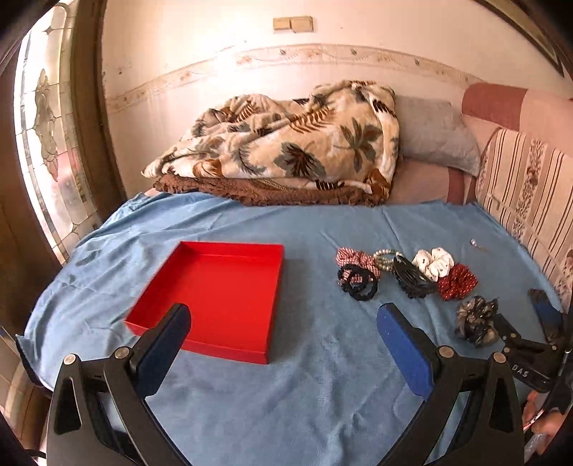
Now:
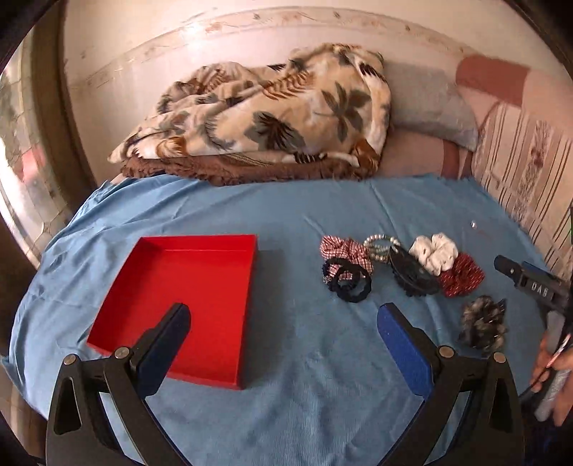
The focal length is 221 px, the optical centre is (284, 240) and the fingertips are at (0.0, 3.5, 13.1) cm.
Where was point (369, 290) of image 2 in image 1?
[375, 290]
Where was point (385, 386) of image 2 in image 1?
[389, 367]
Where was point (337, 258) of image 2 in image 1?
[349, 265]
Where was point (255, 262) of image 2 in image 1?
[281, 267]
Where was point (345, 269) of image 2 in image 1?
[356, 273]
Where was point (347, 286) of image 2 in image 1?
[357, 287]
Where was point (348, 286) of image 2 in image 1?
[358, 288]
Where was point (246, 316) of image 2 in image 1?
[273, 308]
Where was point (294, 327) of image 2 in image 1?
[313, 318]
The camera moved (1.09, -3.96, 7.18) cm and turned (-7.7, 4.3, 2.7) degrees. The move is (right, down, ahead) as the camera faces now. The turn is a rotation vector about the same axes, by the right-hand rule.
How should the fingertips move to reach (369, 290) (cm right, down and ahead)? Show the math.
Same point in image 1: (375, 290)
Lens distortion: small
Without the rotation = (375, 290) rotated by (7.7, -4.3, -2.7) degrees = (356, 255)
Disparity in y = 255 - 290 = -35 px
Pixels from centre = 255 - 240 = 15 px
Depth = (focal length * move down - pixels from centre * move ahead) / disparity = (221 * (-3.96) - 15 * 7.18) / (-35) = (-875.16 - 107.7) / (-35) = -982.86 / (-35) = 28.1 cm
Right of the camera: about 11.6 cm
Down from the camera: about 6.8 cm
Offset = (right, down, depth) - fingertips = (11.6, 6.8, 28.1) - (0.0, 3.5, 13.1) = (11.6, 3.3, 15.0) cm
Between the fingers? no
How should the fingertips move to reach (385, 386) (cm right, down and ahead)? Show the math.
Same point in image 1: (389, 367)
Lens distortion: too large to triangulate
Depth: about 19.5 cm
Right of the camera: about 11.7 cm
Down from the camera: about 17.1 cm
Offset = (right, down, depth) - fingertips = (11.7, 17.1, 19.5) - (0.0, 3.5, 13.1) = (11.7, 13.6, 6.4) cm
Between the fingers? no
